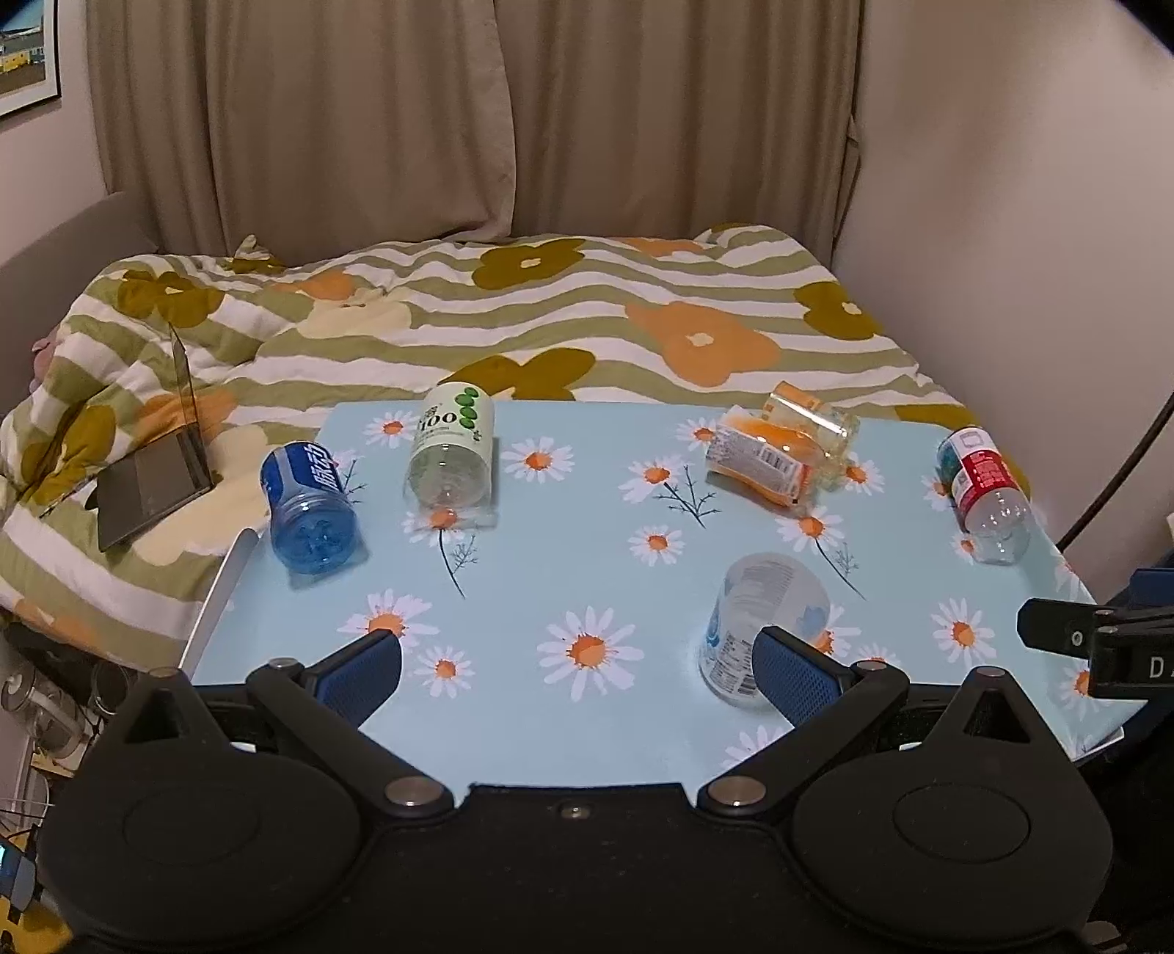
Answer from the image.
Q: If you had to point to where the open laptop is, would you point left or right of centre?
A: left
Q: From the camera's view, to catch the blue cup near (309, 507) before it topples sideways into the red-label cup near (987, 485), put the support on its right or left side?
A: right
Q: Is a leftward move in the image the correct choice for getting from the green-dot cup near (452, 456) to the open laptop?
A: yes
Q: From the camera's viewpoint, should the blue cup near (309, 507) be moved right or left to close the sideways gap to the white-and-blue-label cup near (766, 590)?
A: right
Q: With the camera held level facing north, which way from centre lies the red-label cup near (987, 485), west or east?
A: east
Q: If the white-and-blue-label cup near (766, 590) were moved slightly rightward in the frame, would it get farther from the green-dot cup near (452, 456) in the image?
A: yes
